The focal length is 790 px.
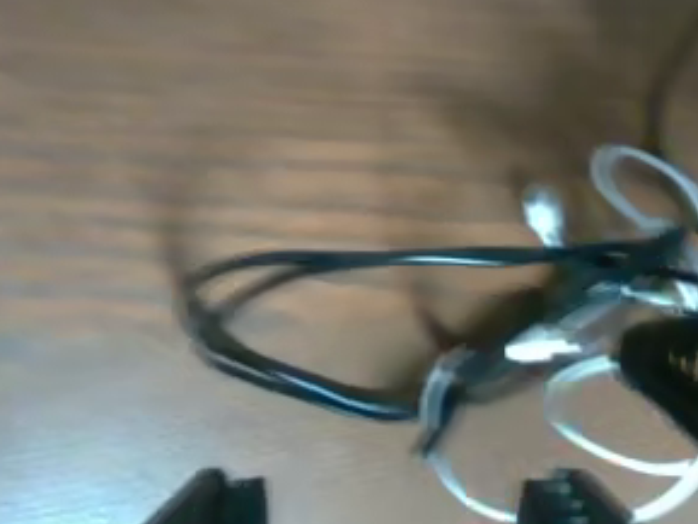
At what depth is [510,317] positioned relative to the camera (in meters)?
0.352

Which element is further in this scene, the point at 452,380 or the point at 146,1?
the point at 452,380

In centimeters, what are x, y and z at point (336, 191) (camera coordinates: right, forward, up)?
(-0.4, 32.2, 2.9)

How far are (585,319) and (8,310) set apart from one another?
9.48 inches

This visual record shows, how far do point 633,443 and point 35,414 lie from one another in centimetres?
26.8

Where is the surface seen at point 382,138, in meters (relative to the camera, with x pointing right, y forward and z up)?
(0.015, 0.329, 0.052)

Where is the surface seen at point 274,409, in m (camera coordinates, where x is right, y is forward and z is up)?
(-0.029, 0.312, -0.058)

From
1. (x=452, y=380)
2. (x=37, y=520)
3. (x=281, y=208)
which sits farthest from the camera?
(x=452, y=380)

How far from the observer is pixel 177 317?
29.9 cm

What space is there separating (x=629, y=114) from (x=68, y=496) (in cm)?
29.8

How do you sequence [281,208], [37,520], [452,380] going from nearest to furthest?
[37,520], [281,208], [452,380]

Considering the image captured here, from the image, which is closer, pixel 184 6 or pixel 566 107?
pixel 184 6

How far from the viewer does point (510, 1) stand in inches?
13.92

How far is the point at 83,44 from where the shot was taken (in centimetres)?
28.7

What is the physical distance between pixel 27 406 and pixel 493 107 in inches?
8.85

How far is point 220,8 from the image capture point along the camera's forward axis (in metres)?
0.305

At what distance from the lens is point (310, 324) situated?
0.318 m

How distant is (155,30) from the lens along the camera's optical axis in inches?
11.66

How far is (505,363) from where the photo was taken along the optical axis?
13.76 inches

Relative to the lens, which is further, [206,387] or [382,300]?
[382,300]

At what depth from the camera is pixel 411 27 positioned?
33.5cm

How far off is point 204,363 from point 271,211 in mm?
64

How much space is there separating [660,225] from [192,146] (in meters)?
0.233
